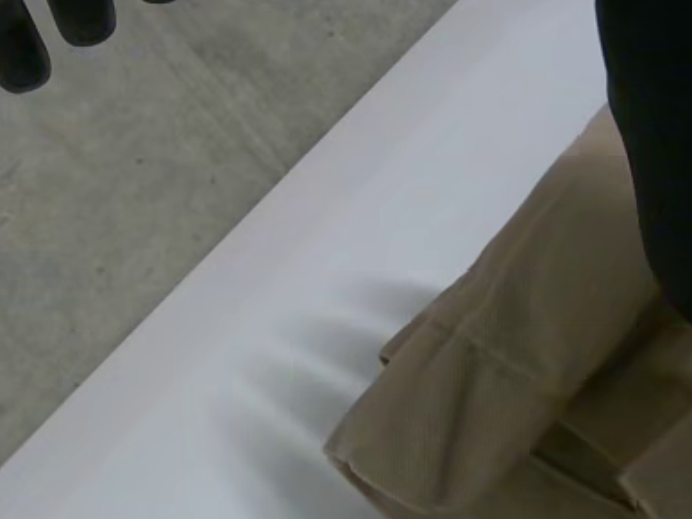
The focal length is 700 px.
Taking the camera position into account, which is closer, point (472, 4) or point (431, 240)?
point (431, 240)

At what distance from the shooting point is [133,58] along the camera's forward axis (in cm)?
50.8

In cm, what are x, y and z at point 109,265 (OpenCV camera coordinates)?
(-17.6, 0.5, 51.2)

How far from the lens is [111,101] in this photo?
504mm

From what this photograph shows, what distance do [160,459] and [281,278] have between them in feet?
0.387

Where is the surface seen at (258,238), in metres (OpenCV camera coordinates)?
(-0.060, -0.014, 0.474)

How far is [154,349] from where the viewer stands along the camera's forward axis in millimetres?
443

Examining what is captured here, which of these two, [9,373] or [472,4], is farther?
[472,4]

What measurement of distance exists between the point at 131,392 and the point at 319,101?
287 millimetres

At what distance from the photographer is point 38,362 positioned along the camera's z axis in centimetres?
49.5

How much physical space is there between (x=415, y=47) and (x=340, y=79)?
0.229ft

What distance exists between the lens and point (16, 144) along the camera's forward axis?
478 mm

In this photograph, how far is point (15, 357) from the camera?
1.601 feet

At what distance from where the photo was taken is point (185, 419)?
32.7 centimetres

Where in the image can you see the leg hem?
(471,383)

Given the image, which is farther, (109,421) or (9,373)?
(9,373)

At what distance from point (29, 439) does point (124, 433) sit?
0.172 metres

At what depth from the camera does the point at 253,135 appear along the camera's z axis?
0.554 meters
